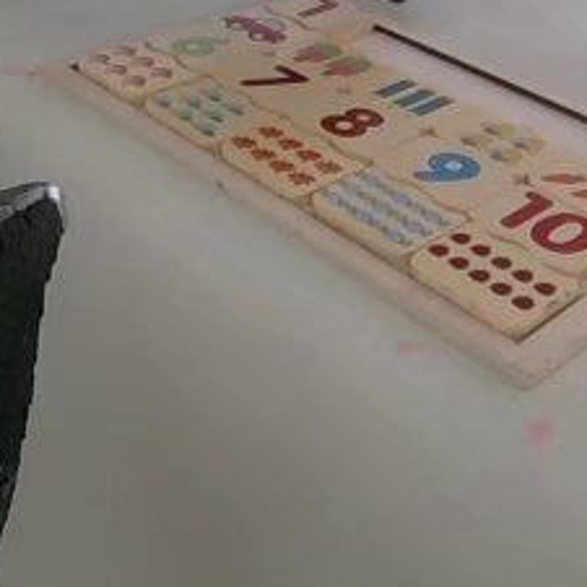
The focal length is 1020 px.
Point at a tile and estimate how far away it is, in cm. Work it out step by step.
Position in the image: (489, 276)
Edges: (429, 245), (551, 314)
Span in the image = sqrt((551 - 429)^2 + (314 - 245)^2) = 140 px
Real span ≈ 3.6 cm
Depth = focal length * real span / span in the image = 1020 * 3.6 / 140 = 26.2 cm
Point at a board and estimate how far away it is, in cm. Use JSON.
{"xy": [489, 209], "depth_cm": 28.0}
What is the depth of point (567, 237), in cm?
27.1
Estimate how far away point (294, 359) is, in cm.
22.9
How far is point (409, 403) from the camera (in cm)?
21.9
